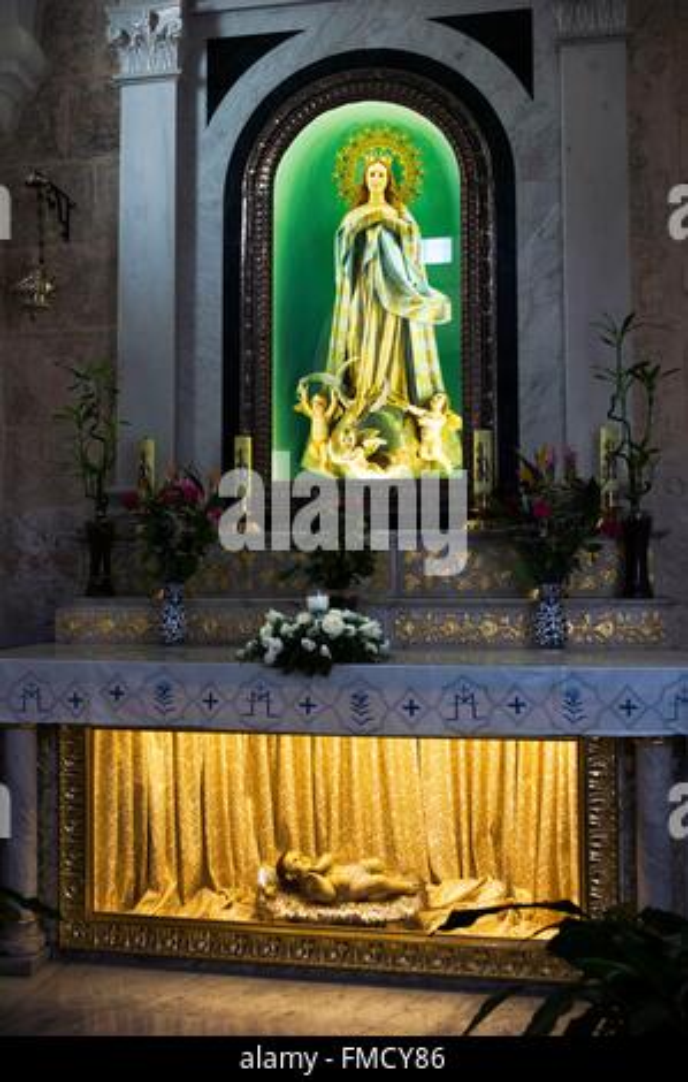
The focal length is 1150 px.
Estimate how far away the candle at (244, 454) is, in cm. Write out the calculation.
Endpoints: (243, 434), (243, 470)
True size ≈ 19.5 cm
Size in pixels = 470 - 434 = 36 px
Distance from the camera = focal length * true size / size in pixels = 1150 * 19.5 / 36 = 622.9 cm
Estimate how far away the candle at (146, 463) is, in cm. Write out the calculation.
Endpoints: (147, 437), (147, 490)
True size ≈ 28.2 cm
Size in pixels = 490 - 437 = 53 px
Distance from the camera = focal length * true size / size in pixels = 1150 * 28.2 / 53 = 611.9 cm
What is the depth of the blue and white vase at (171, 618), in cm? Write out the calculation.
Endpoints: (173, 583), (173, 645)
True size ≈ 30.1 cm
Size in pixels = 645 - 583 = 62 px
Distance from the camera = focal length * true size / size in pixels = 1150 * 30.1 / 62 = 558.3 cm
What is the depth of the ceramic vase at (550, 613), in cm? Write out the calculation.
Endpoints: (550, 584), (550, 649)
True size ≈ 30.1 cm
Size in pixels = 649 - 584 = 65 px
Distance from the camera = focal length * true size / size in pixels = 1150 * 30.1 / 65 = 532.5 cm
